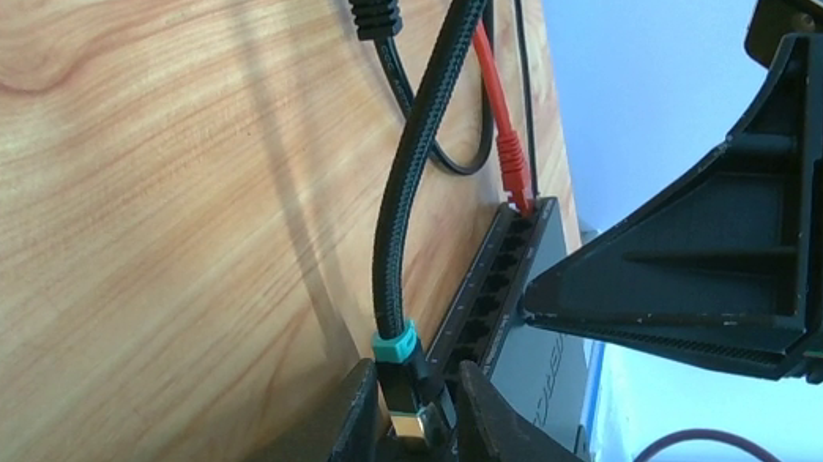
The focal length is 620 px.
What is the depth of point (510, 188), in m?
0.26
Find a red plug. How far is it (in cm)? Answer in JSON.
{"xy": [514, 172], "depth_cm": 25.3}
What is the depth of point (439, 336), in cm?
20.1
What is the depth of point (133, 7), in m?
0.10
